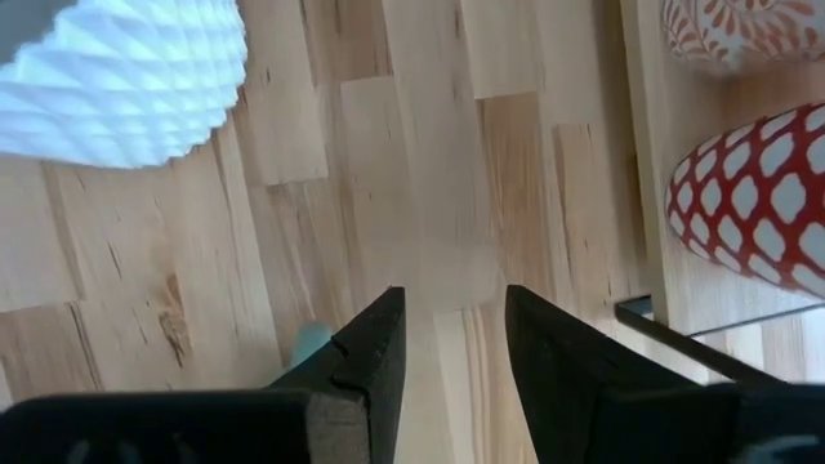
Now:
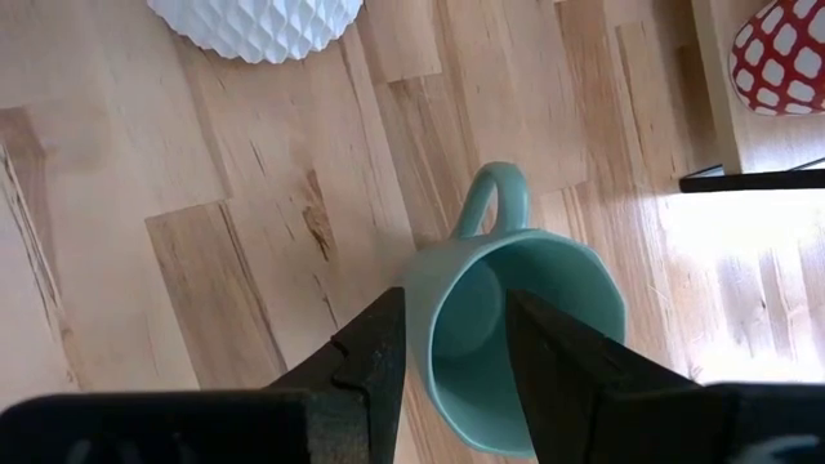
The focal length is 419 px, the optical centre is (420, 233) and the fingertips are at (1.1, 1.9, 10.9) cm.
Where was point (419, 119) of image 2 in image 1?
[297, 225]
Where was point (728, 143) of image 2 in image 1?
[658, 276]
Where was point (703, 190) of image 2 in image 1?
[640, 323]
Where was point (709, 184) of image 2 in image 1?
[645, 321]
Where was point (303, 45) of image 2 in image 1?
[160, 153]
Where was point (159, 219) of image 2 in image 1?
[4, 316]
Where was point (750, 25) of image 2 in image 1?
[689, 160]
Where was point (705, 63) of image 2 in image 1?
[642, 188]
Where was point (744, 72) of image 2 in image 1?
[676, 213]
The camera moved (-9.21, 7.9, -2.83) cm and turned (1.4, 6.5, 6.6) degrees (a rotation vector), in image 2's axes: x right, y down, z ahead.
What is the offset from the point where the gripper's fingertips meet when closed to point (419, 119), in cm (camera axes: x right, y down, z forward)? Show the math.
Same point in image 1: (297, 225)
Lens distortion: small
With the camera's turn undone = (297, 225) rotated by (-1.4, -6.5, -6.6) degrees = (244, 253)
Parallax in x = 244 − 419 = -175 px
Pixels from centre = 244 − 420 = -176 px
Depth = (focal length × move right − pixels from centre × move ahead) / parallax = (419 × (-9.21) − (-176) × (-2.83)) / (-175) = (-3858.99 − 498.08) / (-175) = -4357.07 / (-175) = 24.9 cm
Right of the camera = (x − centre x) × depth / focal length = (419 − 420) × 24.9 / 419 = -0.1 cm
Down from the camera = (y − centre y) × depth / focal length = (119 − 233) × 24.9 / 419 = -6.8 cm
Offset = (right, down, depth) − fingertips = (-0.1, -6.8, 24.9) − (1.1, 1.9, 10.9) = (-1.2, -8.7, 14.0) cm
Between the fingers? no
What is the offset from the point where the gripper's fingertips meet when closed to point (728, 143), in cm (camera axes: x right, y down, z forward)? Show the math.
Same point in image 1: (658, 276)
Lens distortion: small
With the camera's turn undone = (658, 276) rotated by (-1.4, -6.5, -6.6) degrees = (603, 260)
Parallax in x = 603 − 728 = -125 px
Pixels from centre = 603 − 420 = 183 px
Depth = (focal length × move right − pixels from centre × move ahead) / parallax = (419 × (-9.21) − 183 × (-2.83)) / (-125) = (-3858.99 − (-517.89)) / (-125) = -3341.1 / (-125) = 26.7 cm
Right of the camera ≈ 19.9 cm
Down from the camera ≈ -5.8 cm
Offset = (right, down, depth) − fingertips = (19.9, -5.8, 26.7) − (1.1, 1.9, 10.9) = (18.8, -7.7, 15.8) cm
Between the fingers? no
